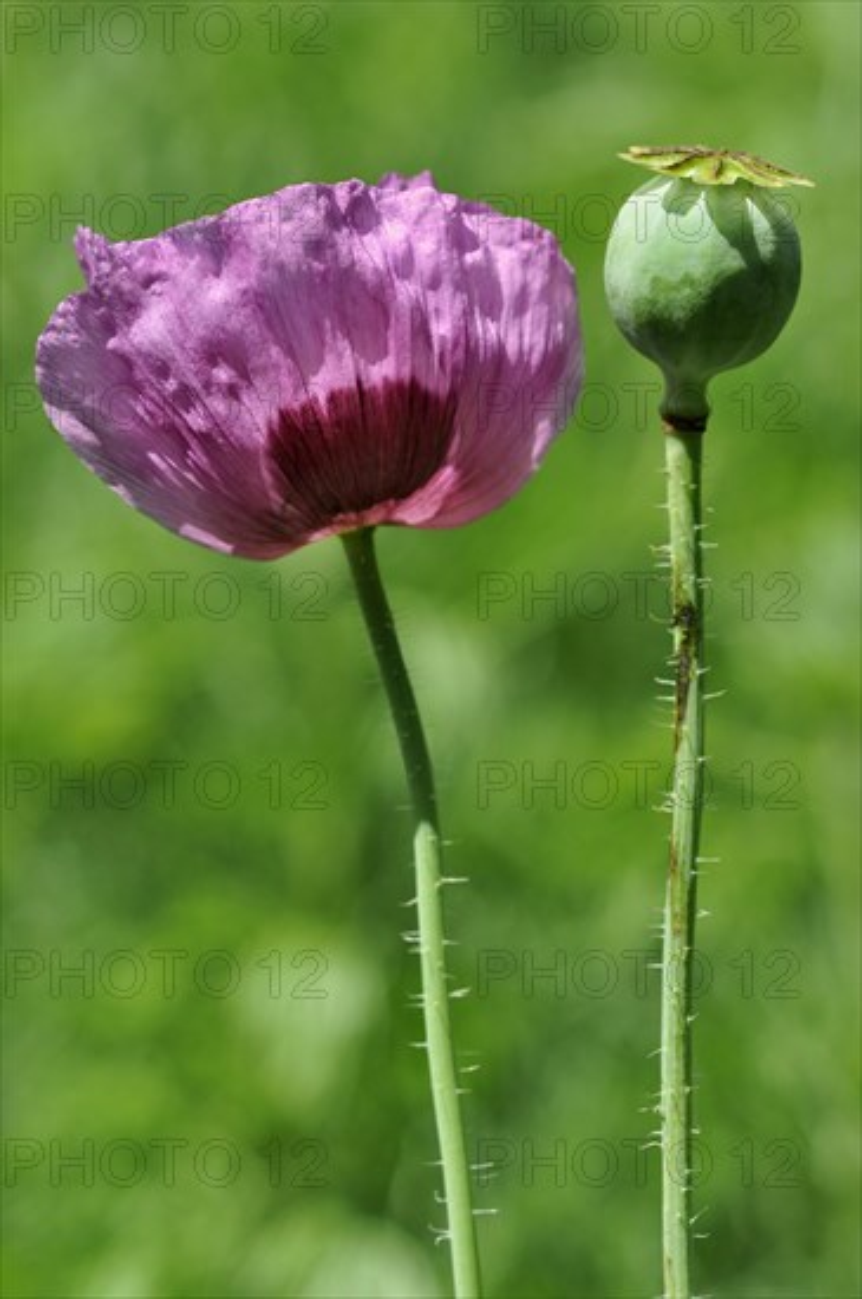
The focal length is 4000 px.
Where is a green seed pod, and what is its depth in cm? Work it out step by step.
Location: (702, 268)
Edges: (683, 426), (716, 152)
Apparent size = sqrt((716 - 683)^2 + (426 - 152)^2) = 276 px
True size: about 4.2 cm
Distance = focal length * true size / apparent size = 4000 * 4.2 / 276 = 60.9 cm
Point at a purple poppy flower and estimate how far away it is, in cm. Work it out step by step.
Location: (317, 364)
Edges: (43, 393), (577, 336)
Apparent size = sqrt((577 - 43)^2 + (393 - 336)^2) = 537 px
True size: about 8.7 cm
Distance = focal length * true size / apparent size = 4000 * 8.7 / 537 = 64.8 cm
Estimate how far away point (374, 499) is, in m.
0.670
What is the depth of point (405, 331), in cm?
65.8
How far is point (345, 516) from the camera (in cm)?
66.9
